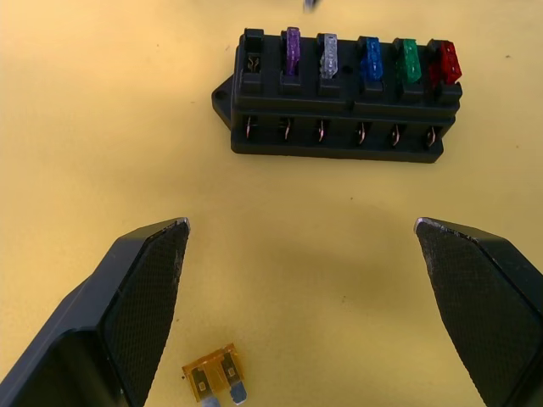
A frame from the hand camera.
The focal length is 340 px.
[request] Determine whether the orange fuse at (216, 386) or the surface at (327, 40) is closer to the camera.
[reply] The orange fuse at (216, 386)
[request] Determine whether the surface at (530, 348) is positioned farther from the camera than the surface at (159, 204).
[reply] No
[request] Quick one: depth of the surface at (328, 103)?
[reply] 12.7 centimetres
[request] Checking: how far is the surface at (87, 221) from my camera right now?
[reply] 13.0 centimetres
